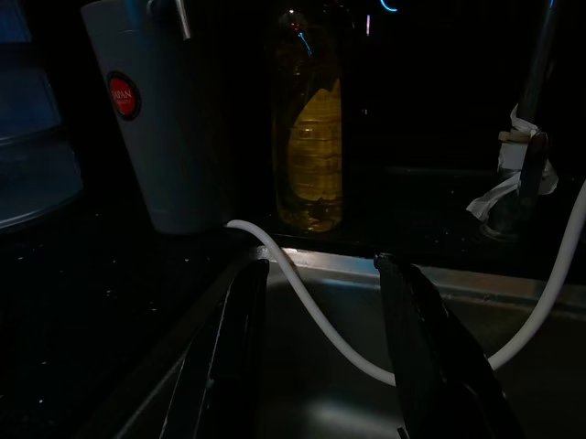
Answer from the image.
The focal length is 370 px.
From the lens, pixel (22, 202) is about 473 mm away.
From the lens, the grey jug @ (157, 128) is about 373 mm away.
From the lens, pixel (305, 56) is about 355 mm away.
From the lens, pixel (428, 371) is about 70 mm away.
